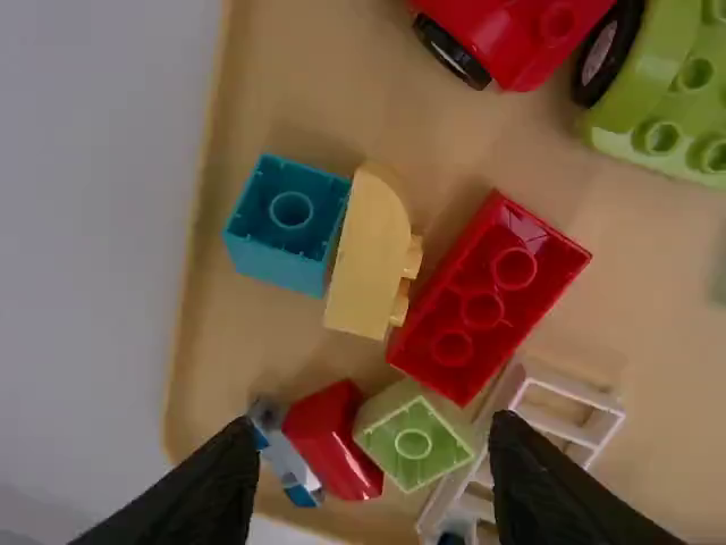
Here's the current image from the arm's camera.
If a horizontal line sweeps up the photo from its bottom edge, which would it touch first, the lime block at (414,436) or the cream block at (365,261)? the lime block
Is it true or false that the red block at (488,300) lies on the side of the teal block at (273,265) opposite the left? true
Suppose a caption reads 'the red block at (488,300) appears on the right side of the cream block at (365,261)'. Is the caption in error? no
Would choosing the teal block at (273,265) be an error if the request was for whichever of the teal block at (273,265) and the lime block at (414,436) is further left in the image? no
